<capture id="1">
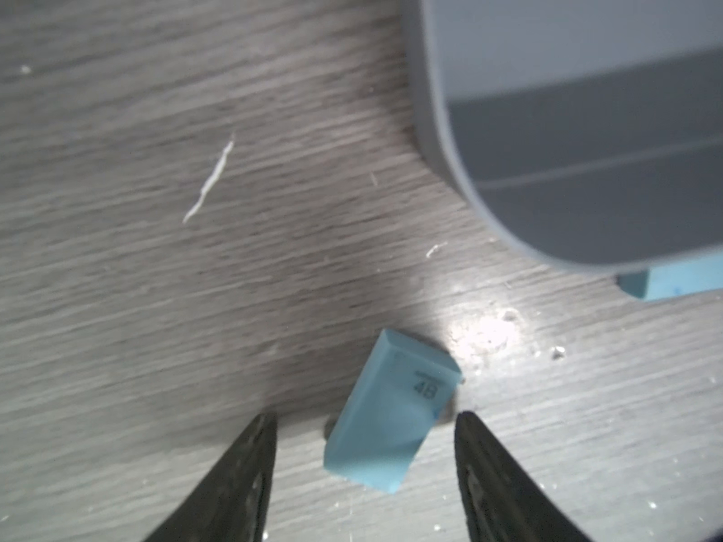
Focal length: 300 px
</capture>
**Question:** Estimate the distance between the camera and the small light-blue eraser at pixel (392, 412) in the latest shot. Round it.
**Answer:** ~0.09 m

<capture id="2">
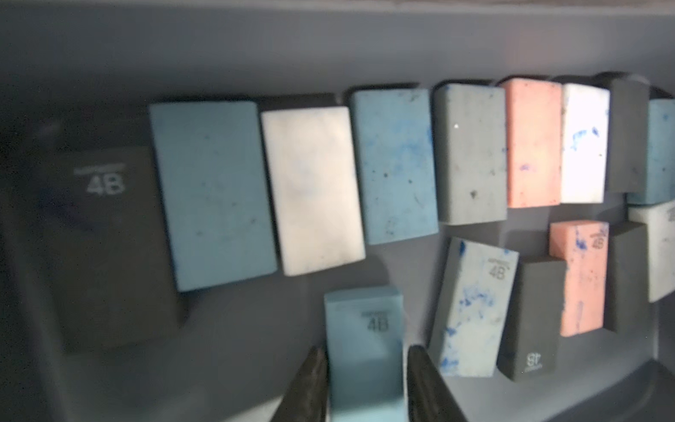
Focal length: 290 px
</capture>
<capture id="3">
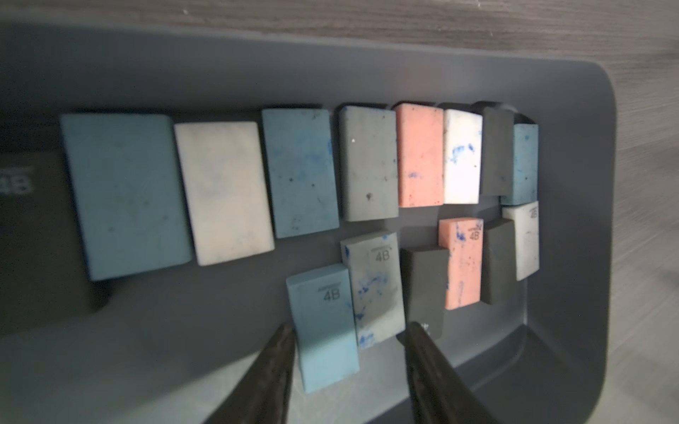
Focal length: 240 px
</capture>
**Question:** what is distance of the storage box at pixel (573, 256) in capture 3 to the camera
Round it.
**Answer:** ~0.14 m

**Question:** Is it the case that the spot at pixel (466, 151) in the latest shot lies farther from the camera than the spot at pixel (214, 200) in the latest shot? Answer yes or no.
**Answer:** Yes

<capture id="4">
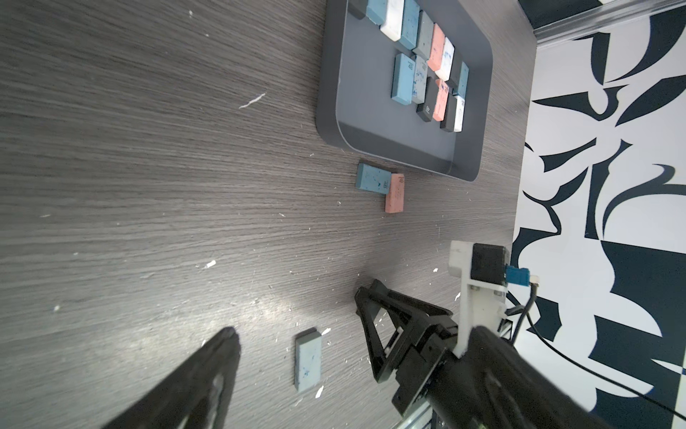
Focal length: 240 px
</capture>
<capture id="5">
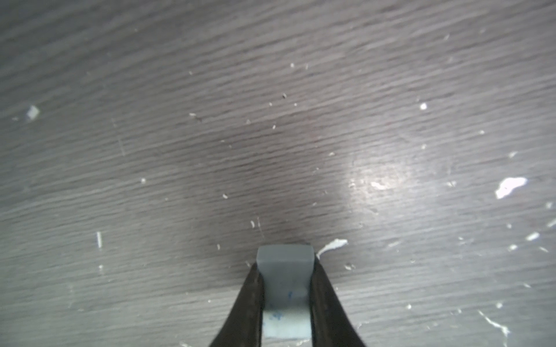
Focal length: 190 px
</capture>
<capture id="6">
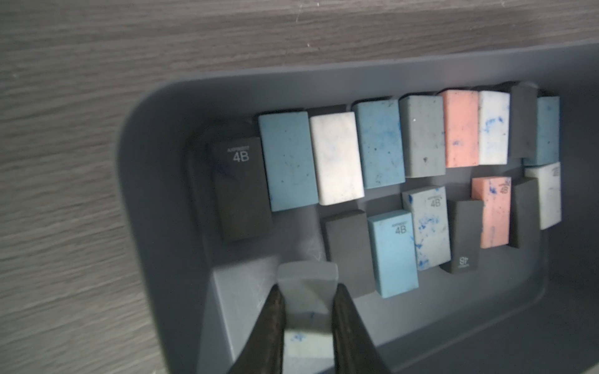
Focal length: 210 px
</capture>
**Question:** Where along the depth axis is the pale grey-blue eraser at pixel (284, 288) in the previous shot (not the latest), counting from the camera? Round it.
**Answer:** ~0.08 m

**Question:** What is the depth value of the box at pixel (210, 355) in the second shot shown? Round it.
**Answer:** ~0.09 m

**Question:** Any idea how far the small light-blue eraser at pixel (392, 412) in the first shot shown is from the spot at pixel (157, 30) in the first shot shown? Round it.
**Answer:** ~0.11 m

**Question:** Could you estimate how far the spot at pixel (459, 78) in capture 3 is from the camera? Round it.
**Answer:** ~0.10 m

